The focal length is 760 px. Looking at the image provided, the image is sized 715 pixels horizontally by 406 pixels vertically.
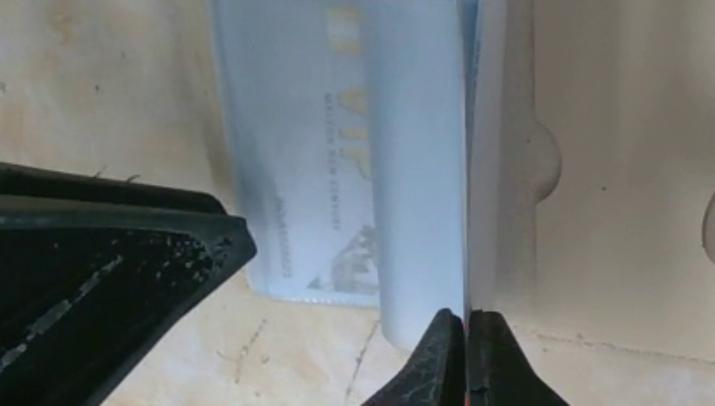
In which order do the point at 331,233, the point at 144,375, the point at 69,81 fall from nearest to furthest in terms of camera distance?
the point at 331,233 < the point at 69,81 < the point at 144,375

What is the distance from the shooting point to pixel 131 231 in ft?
0.62

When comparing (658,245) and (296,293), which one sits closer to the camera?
(658,245)

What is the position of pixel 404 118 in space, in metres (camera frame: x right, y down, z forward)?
(0.011, -0.019, 0.171)

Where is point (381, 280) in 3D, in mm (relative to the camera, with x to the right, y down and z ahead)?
(7, 20, 196)

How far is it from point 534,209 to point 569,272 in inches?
0.78

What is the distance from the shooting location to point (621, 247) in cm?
18.7

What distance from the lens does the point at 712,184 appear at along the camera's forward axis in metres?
0.17

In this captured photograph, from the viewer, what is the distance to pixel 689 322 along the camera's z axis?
7.31 inches

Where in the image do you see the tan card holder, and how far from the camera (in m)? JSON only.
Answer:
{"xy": [644, 126], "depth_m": 0.174}

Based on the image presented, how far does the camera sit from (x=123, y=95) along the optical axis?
0.25 m

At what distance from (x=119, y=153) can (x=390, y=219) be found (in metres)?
0.11

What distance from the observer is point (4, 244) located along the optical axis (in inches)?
6.80

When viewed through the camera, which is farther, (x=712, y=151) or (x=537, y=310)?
(x=537, y=310)

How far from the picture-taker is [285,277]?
235 mm

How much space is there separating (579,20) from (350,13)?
5.8 centimetres

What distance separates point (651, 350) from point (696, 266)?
29mm

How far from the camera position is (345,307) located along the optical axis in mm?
238
